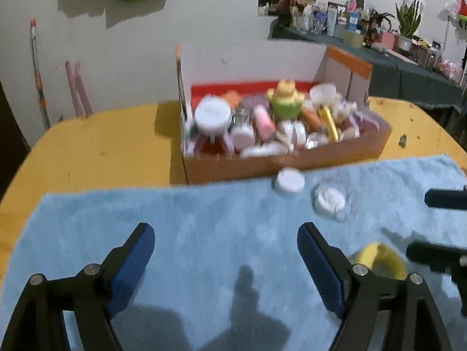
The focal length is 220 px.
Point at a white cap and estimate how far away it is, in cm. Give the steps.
Location: (291, 181)
Opposite edges: (276, 177), (305, 183)
Size in pixels = sqrt((305 - 276)**2 + (183 - 177)**2) = 30 px
Real size ~ 3.1 cm
Depth = focal length * real size / size in pixels = 220 * 3.1 / 30 = 22.7 cm
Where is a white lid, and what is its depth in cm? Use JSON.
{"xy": [211, 111], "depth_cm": 22.2}
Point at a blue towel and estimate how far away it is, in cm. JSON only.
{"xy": [225, 303], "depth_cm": 14.4}
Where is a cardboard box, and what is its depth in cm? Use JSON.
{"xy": [259, 60], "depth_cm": 34.7}
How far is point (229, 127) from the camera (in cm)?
24.3
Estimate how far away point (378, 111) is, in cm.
38.6
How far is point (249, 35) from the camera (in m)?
1.076
